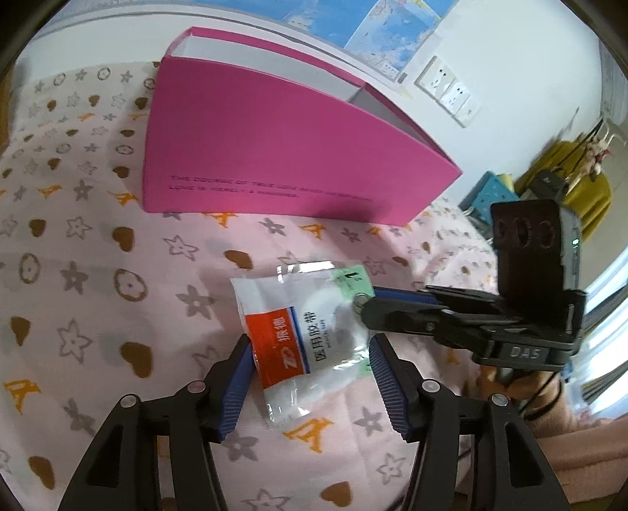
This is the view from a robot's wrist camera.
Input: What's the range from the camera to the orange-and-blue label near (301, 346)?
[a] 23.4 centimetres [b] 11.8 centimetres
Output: [b] 11.8 centimetres
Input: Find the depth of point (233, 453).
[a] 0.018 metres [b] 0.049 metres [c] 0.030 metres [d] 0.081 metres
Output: [d] 0.081 metres
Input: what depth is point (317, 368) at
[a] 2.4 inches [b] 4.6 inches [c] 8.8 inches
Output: [b] 4.6 inches
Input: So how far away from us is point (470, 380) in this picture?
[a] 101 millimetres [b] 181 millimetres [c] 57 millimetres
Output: [b] 181 millimetres
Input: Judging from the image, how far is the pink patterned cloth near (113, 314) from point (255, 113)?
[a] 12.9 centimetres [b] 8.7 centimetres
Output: [a] 12.9 centimetres
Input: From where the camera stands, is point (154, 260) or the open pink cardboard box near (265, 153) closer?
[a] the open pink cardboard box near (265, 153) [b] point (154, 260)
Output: [b] point (154, 260)
